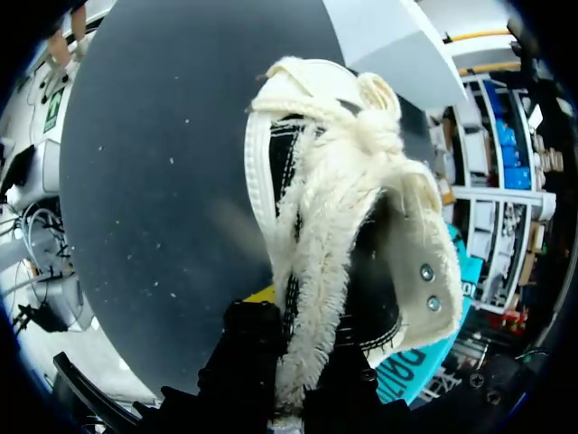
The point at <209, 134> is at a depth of 14.8cm.
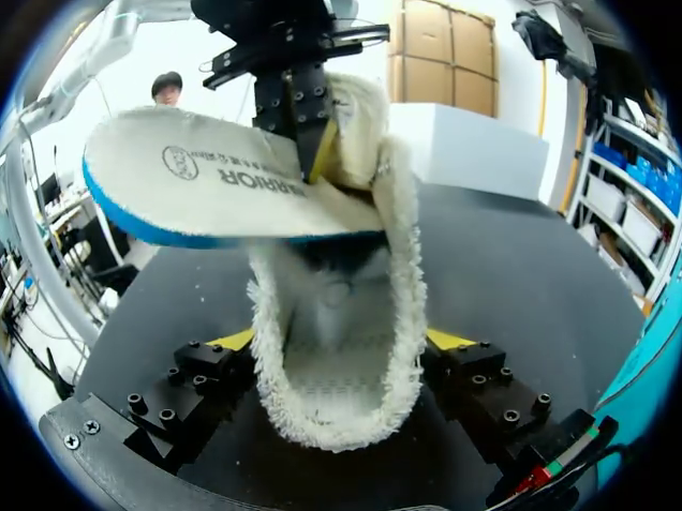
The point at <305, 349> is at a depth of 10.6cm.
